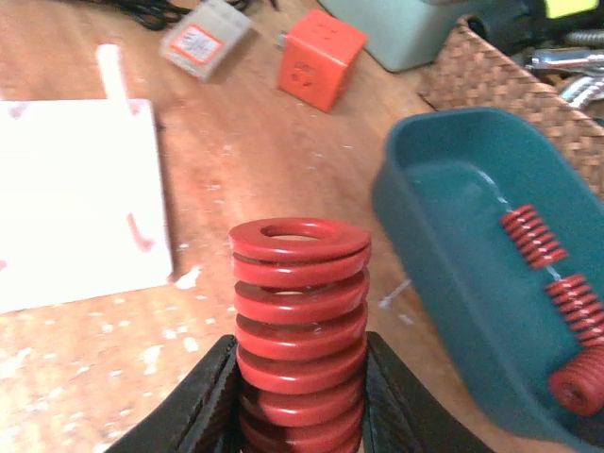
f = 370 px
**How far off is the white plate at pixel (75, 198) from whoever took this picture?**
24.6cm

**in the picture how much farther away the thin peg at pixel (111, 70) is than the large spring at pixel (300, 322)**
17.6cm

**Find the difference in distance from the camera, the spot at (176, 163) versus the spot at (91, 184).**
4.0cm

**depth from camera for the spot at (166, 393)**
21.2cm

